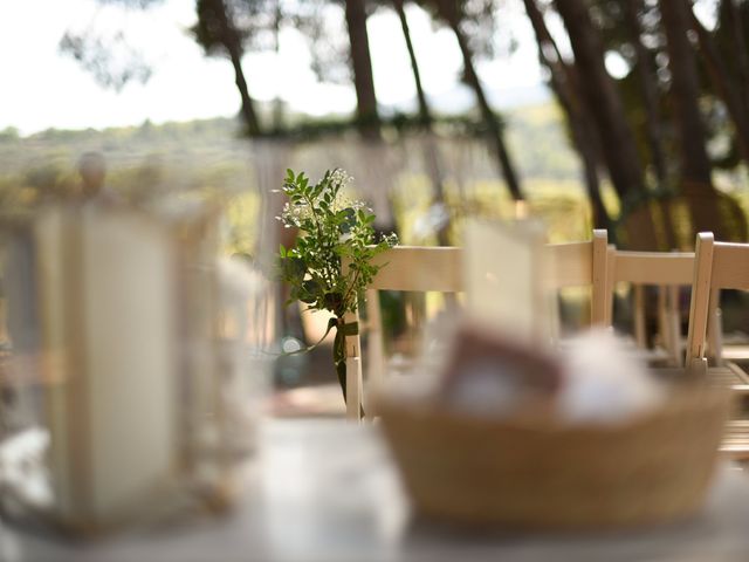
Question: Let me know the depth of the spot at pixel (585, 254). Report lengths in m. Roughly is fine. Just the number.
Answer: 3.9

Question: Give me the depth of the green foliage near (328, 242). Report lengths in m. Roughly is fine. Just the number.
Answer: 3.6

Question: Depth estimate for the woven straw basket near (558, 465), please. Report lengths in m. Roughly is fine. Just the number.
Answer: 1.9

